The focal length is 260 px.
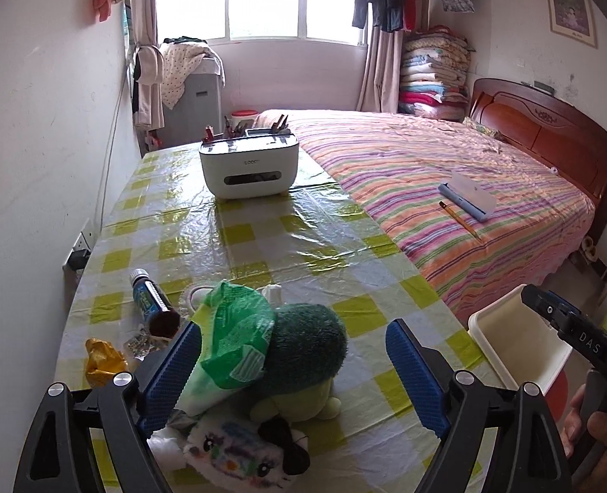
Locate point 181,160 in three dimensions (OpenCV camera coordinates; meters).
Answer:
(-0.389, -0.278, 0.753)

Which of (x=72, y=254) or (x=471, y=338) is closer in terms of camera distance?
(x=471, y=338)

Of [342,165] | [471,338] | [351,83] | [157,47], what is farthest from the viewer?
[351,83]

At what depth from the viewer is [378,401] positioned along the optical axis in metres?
0.231

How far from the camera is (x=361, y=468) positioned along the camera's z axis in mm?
174

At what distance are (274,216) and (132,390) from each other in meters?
0.447

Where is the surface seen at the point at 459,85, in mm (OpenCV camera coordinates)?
(1648, -1698, 2023)

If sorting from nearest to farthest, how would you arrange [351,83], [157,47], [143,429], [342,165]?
[143,429] < [342,165] < [157,47] < [351,83]

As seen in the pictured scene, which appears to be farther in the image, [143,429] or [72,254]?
[72,254]

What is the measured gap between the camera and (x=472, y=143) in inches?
49.95

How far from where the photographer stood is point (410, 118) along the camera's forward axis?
1.549 m

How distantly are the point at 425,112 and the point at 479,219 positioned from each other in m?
2.293

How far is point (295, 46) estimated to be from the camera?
214.2cm

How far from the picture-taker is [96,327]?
0.885 ft

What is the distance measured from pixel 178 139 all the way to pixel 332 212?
6.018 ft

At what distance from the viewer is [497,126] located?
172.4 cm

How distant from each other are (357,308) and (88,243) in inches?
33.80

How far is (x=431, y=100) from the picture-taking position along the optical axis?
6.926ft

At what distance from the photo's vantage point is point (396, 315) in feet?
1.056

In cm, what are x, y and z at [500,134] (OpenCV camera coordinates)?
(167.9, -96.5, 162.9)

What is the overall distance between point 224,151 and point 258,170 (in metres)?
0.075

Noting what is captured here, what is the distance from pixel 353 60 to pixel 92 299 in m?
3.119

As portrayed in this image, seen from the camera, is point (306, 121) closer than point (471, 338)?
No
